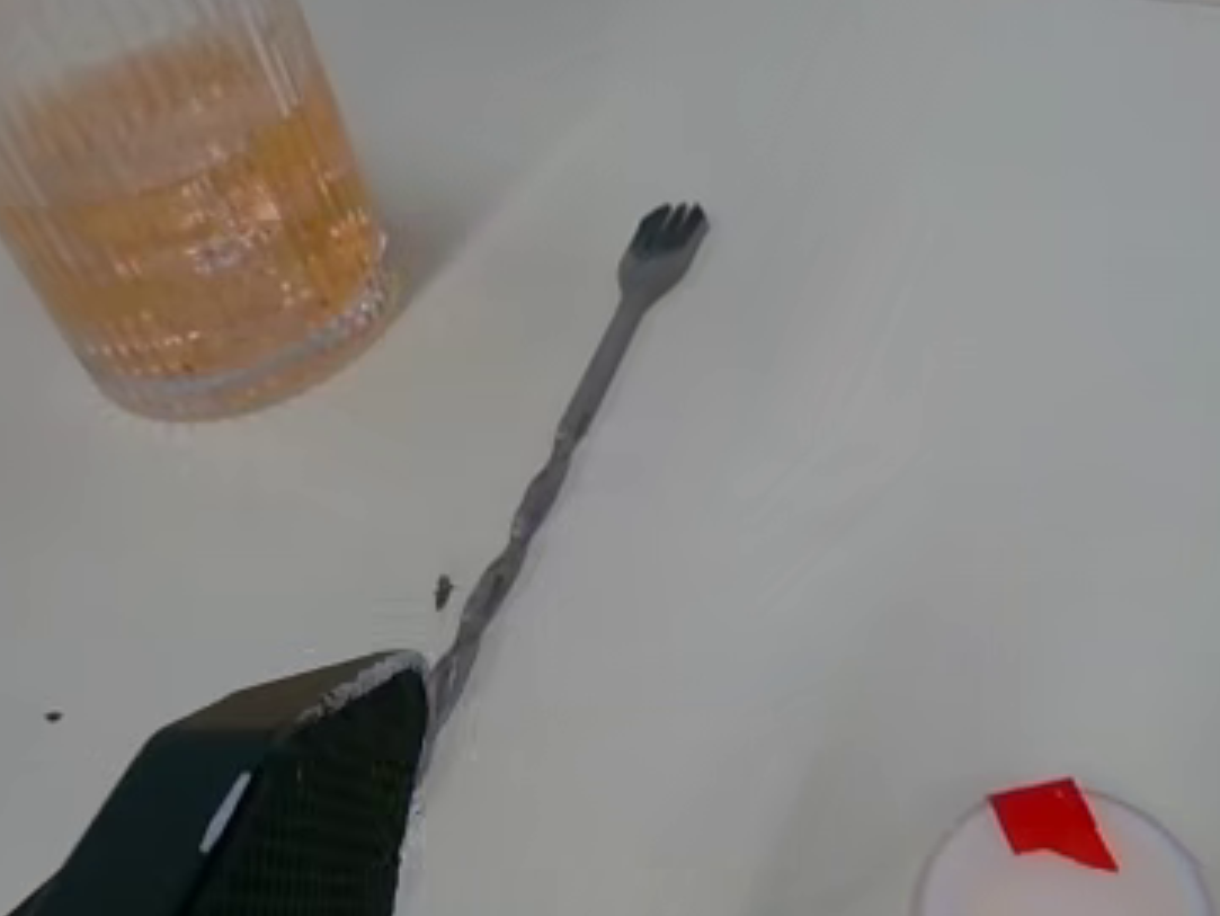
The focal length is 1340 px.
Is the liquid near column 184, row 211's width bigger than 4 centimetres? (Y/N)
Y.
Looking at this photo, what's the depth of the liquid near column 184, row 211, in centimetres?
Around 23.1 centimetres.
